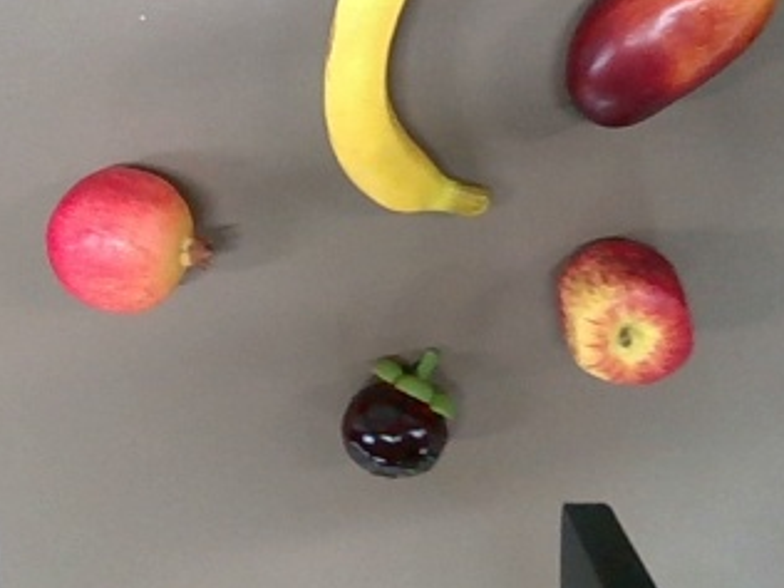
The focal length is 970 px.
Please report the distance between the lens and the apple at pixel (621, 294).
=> Maybe 19.0 inches.
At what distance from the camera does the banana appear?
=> 19.8 inches from the camera.
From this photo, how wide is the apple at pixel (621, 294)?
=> Something like 2.5 inches.
